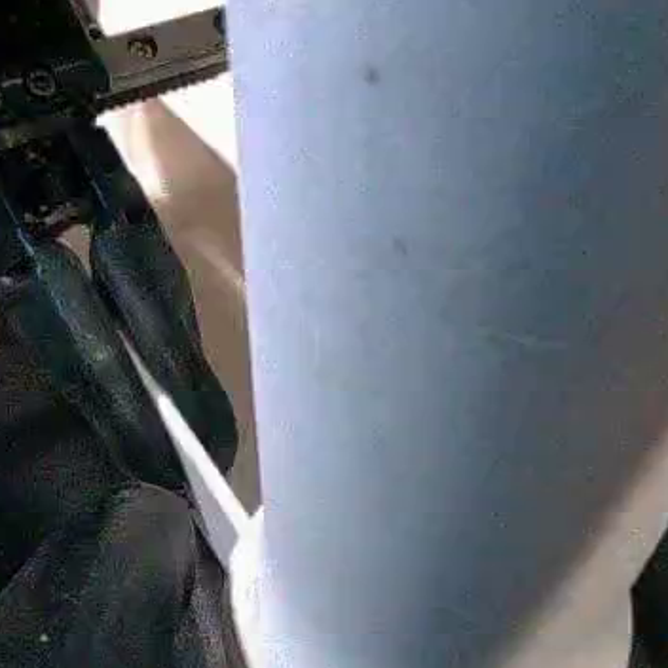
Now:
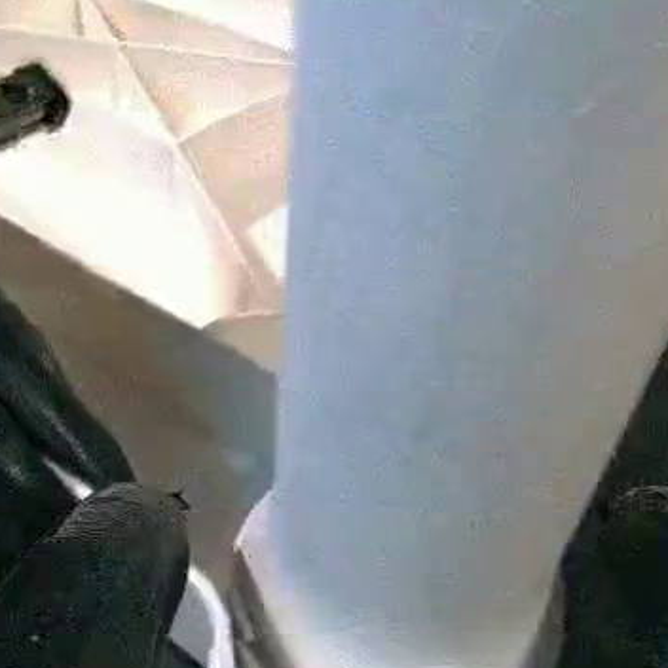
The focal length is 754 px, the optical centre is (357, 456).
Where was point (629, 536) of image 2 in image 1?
on the gripper
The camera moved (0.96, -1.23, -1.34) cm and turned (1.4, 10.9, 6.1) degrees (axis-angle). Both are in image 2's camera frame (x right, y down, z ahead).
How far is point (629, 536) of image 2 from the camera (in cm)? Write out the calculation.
In image 1: it moves with the camera, so can't triangulate
Depth by eye ~ 9.1 cm
